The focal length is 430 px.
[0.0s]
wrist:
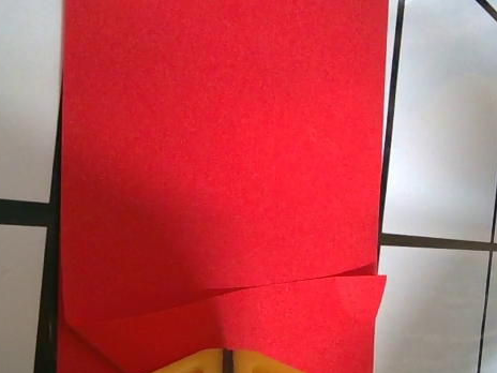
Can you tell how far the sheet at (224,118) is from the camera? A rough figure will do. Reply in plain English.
I'd say 9 centimetres.
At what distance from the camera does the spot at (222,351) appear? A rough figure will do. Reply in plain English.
Approximately 9 centimetres.
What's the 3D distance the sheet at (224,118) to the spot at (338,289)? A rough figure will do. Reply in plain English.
Roughly 6 centimetres in a straight line.
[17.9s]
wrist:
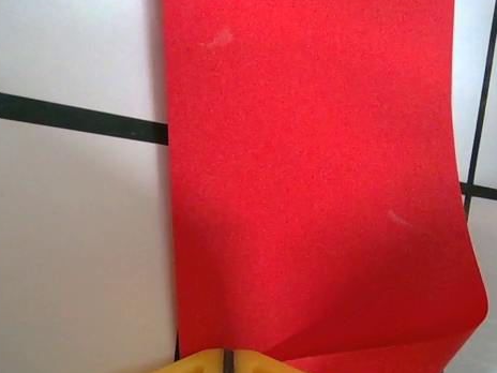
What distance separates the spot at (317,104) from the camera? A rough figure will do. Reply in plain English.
The camera is 10 centimetres from the spot at (317,104).
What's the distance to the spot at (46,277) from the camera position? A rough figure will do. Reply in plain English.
About 7 centimetres from the camera.
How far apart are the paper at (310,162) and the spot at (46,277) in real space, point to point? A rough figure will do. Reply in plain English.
That's roughly 6 centimetres.
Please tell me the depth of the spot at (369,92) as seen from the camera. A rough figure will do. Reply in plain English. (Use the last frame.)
11 centimetres from the camera.
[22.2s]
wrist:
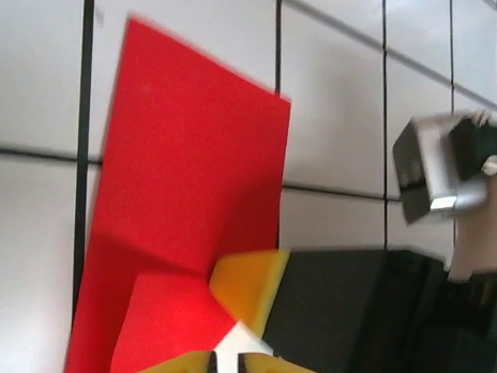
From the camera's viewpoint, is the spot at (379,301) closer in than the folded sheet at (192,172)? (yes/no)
Yes.
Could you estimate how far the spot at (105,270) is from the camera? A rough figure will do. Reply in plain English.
Roughly 15 centimetres from the viewpoint.
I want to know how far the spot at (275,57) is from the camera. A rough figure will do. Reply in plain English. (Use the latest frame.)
Close to 22 centimetres.
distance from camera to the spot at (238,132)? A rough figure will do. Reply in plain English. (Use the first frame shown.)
It's about 10 centimetres away.
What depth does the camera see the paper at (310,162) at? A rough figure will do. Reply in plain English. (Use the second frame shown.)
Close to 10 centimetres.
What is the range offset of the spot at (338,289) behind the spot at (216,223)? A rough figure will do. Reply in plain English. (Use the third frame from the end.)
Close to 3 centimetres.
